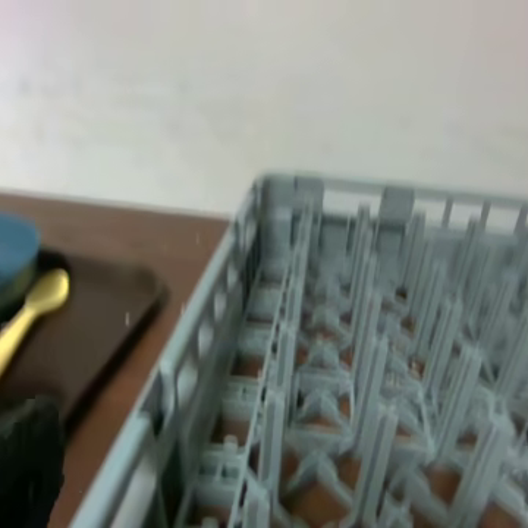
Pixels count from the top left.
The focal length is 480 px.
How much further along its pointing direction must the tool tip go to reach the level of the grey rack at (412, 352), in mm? Estimated 253mm.
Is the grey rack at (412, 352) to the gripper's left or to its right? The grey rack at (412, 352)? right.
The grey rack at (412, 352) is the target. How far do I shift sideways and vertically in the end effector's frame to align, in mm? Move 100mm right and 159mm down.
